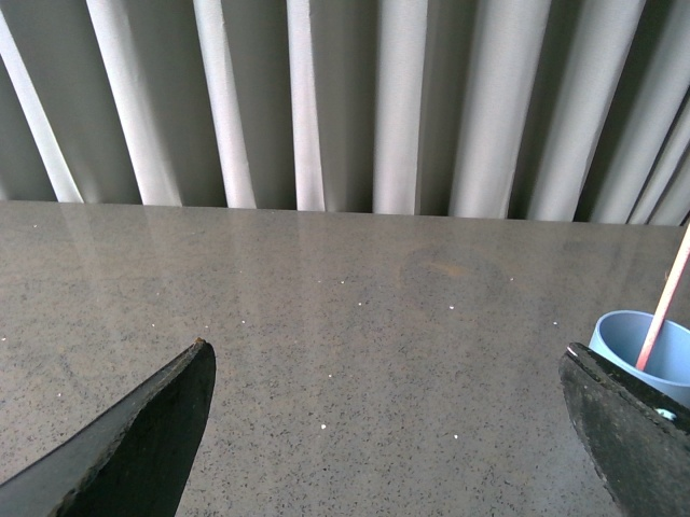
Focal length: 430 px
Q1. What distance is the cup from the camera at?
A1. The estimated depth of the cup from the camera is 34.8 centimeters.

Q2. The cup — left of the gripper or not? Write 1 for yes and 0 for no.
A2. 0

